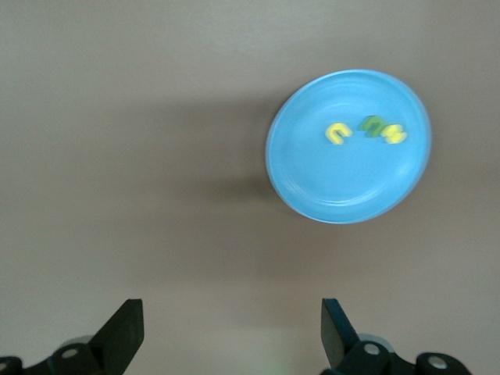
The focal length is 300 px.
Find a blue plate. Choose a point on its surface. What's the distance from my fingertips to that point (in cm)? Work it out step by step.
Where the fingertips would meet: at (233, 305), depth ≈ 16.4 cm
Blue plate: at (348, 150), depth ≈ 39.4 cm
Forward = object depth − fingertip depth = 39.4 − 16.4 = 23.0 cm
Right of the fingertips ≈ 13.5 cm
Down from the fingertips ≈ -11.5 cm
Distance = √(forward² + right² + down²) = √(23.0² + 13.5² + (-11.5)²) = 29.0 cm
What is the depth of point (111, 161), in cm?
41.0
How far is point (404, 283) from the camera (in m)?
0.483
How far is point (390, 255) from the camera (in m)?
0.463
